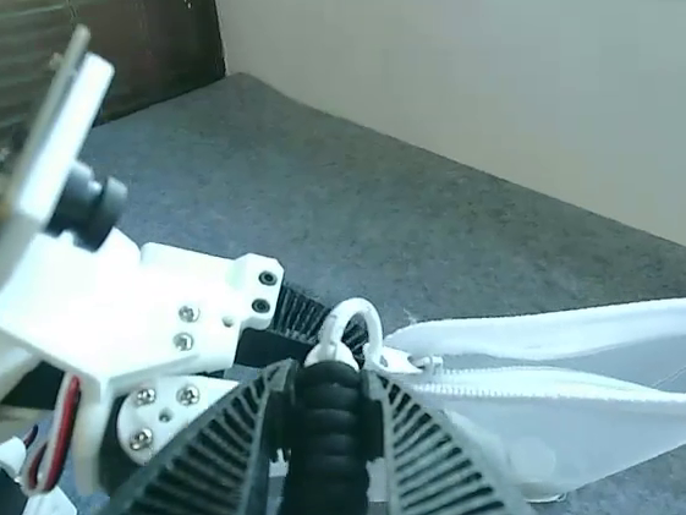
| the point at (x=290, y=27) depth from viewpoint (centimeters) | 73.3 |
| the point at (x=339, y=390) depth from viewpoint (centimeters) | 12.1 |
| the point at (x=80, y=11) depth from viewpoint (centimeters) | 72.5 |
